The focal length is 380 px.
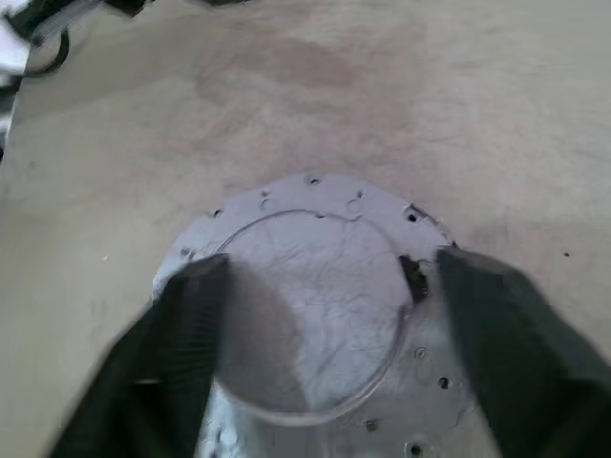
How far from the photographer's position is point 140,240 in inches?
6.86

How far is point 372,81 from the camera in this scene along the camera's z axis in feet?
0.69

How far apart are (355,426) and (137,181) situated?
6.46 inches

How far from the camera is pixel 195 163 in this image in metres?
0.20

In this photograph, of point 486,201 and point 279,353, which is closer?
point 279,353

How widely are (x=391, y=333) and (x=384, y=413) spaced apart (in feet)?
0.06

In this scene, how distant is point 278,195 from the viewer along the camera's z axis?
0.401ft

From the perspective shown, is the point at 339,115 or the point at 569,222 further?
the point at 339,115

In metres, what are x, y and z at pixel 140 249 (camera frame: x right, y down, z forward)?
(-0.073, 0.009, 0.171)

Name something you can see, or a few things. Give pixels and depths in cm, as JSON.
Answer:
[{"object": "lid", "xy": [315, 287], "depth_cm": 9.9}]

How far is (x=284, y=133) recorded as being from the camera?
20.1 centimetres

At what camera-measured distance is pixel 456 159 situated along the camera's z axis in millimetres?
171

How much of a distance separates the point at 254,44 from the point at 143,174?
0.12 meters

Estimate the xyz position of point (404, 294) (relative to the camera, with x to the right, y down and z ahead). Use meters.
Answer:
(0.026, 0.016, 0.096)

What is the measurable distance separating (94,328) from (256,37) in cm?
20.5

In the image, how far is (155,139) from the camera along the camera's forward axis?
0.699 ft

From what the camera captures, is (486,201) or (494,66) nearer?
(486,201)

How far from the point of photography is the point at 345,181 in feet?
0.40
